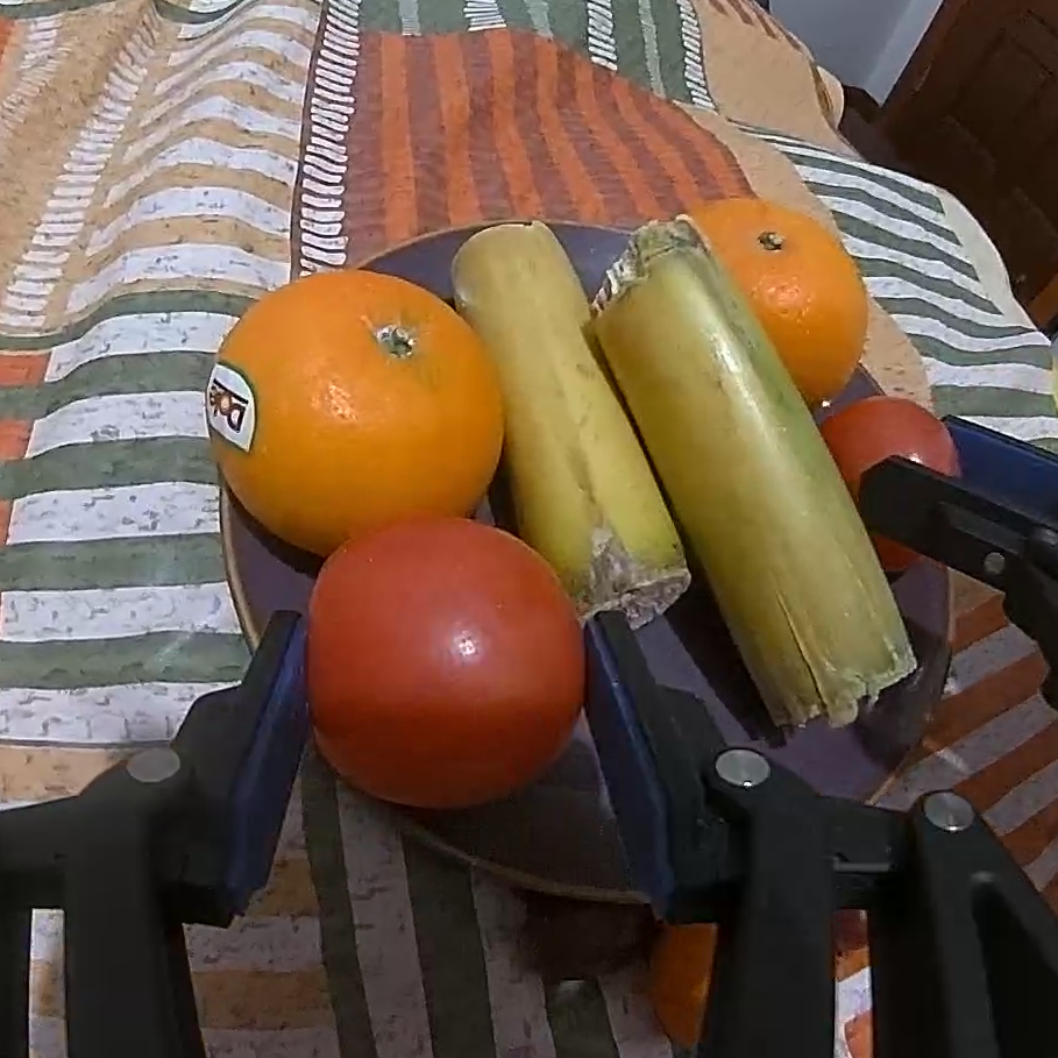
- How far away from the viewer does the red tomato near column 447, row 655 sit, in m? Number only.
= 0.099
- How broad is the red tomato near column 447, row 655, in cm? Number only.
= 4.2
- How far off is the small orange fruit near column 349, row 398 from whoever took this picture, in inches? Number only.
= 5.0
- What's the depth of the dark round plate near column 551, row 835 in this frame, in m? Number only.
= 0.122
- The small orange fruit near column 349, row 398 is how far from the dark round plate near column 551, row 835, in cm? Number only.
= 9.1
